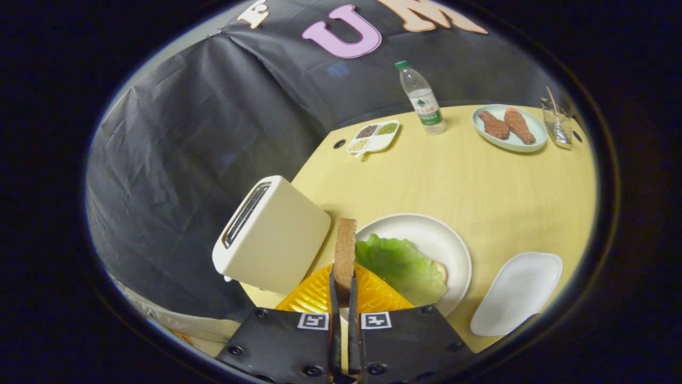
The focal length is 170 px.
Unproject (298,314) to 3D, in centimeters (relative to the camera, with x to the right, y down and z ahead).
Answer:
(-2.3, 6.3, 6.3)

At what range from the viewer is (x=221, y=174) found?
2.111 feet

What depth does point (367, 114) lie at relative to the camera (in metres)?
0.704

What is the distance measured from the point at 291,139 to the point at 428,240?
833 millimetres

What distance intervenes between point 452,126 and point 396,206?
0.301 meters

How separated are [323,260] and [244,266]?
0.151m

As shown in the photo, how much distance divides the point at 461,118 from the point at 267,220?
542 mm

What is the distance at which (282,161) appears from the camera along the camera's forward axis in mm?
834

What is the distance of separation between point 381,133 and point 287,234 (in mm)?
405

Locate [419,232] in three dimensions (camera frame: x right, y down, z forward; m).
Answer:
(0.108, 0.058, 0.239)

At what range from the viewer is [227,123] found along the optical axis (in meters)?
0.614

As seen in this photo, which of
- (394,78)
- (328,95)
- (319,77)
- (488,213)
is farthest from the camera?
(328,95)

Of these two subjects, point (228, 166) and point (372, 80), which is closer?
point (372, 80)

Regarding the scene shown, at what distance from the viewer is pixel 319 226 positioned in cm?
32.9

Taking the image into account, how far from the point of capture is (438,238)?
21.7 centimetres

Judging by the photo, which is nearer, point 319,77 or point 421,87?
point 421,87

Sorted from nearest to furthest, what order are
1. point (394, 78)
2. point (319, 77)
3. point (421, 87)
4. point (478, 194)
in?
point (478, 194) < point (421, 87) < point (394, 78) < point (319, 77)

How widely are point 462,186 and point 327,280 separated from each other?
0.890 ft

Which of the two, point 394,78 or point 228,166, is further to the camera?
point 228,166

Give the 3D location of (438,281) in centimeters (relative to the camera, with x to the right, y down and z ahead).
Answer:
(10.9, 11.3, 16.4)

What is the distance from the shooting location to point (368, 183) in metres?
0.391

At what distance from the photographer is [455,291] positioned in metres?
0.152

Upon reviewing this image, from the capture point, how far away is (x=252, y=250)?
229mm
